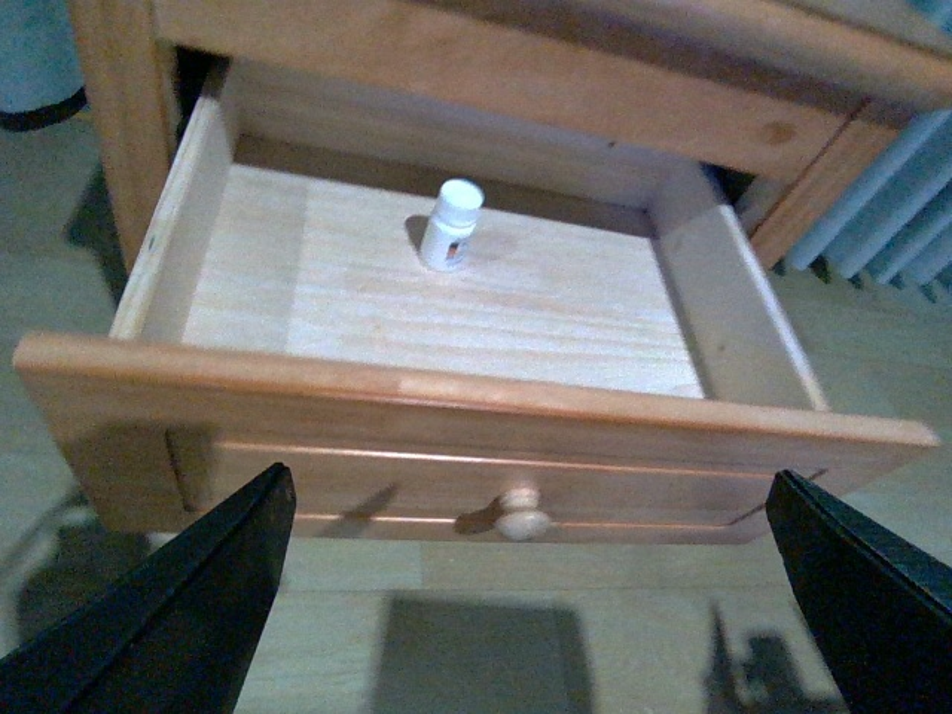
Prompt: Determine the left-right offset of the ruler at <646, 398> from the fingertips. Round it.
Response: I can't answer that: there isn't a ruler in the photo.

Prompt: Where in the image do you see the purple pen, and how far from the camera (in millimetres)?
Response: I can't tell, because I don't see any purple pen.

Prompt: how far ahead of the gripper tips is the medicine bottle along its axis
No need to be exact.
Response: Around 291 millimeters

